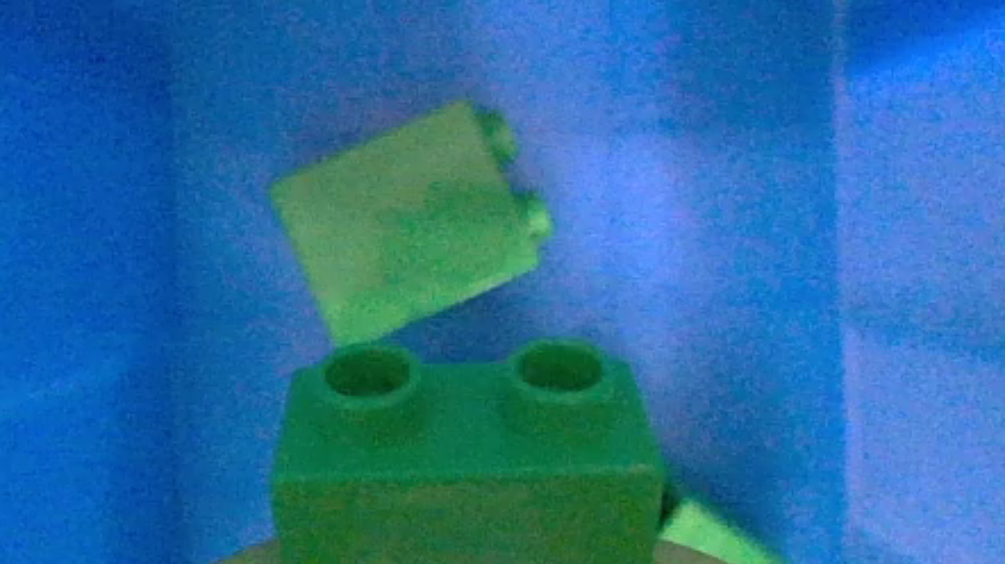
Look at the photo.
### Would `dist(the green brick @ (467, 506)) > dist(the green lego @ (405, 226))` evaluate to true, with dist measured from the camera?
no

### Once the picture is rotated 180 degrees, which would have the larger top-origin y pixel value, the green lego @ (405, 226) or the green brick @ (467, 506)?
the green lego

